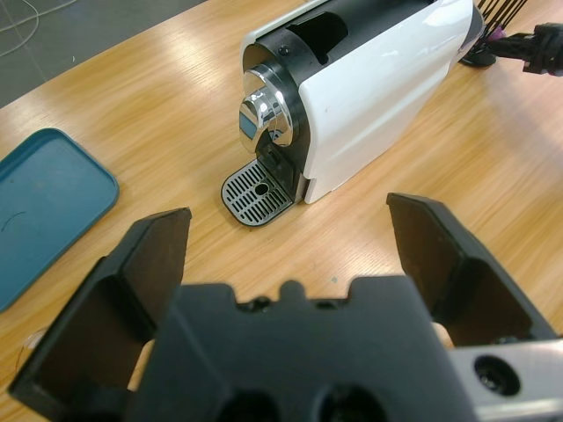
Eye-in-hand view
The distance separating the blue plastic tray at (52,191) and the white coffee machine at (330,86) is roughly 403 mm.
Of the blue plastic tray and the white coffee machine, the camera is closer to the white coffee machine.
